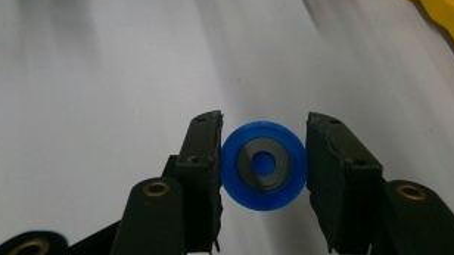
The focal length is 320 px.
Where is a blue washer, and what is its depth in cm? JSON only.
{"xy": [269, 198], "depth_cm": 8.6}
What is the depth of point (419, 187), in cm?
6.8
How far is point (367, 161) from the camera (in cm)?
7.1
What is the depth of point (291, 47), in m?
0.186
